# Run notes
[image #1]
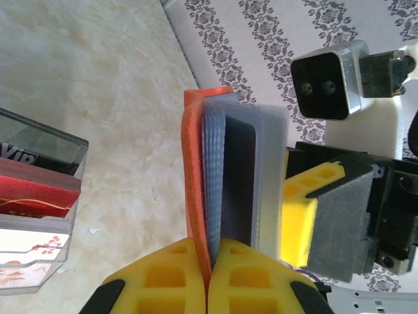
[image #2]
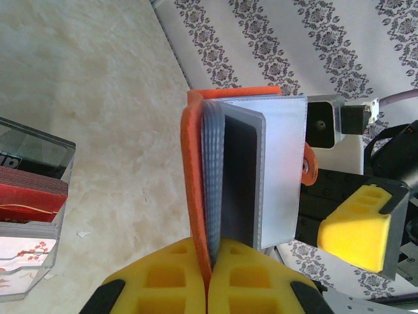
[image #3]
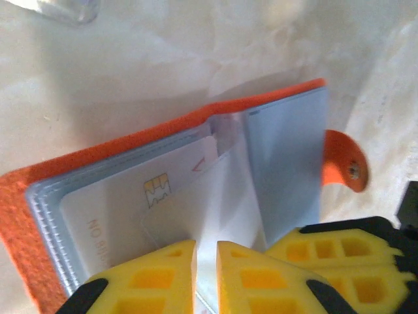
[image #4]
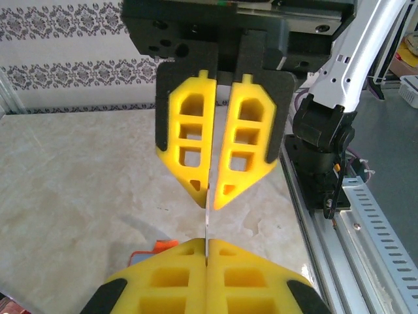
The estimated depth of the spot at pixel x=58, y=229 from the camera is 42.3 cm.
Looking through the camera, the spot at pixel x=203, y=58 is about 10.8 cm away.
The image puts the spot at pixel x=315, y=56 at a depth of 12.6 cm.
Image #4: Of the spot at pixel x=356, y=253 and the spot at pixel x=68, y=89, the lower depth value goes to the spot at pixel x=356, y=253.
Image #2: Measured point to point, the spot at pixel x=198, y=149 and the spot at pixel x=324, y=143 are 18.3 cm apart.
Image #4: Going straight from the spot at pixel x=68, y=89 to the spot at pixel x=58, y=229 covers 46.7 cm.
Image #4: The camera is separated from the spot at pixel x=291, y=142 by 54.3 cm.
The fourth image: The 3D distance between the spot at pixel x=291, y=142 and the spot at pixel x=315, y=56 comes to 43.7 cm.
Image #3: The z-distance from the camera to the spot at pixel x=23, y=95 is 7.1 cm.
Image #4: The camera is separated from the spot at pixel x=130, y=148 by 57.1 cm.
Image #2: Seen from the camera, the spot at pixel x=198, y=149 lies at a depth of 6.7 cm.
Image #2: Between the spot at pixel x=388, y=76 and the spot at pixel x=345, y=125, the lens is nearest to the spot at pixel x=345, y=125.
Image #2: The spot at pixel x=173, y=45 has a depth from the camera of 75.5 cm.
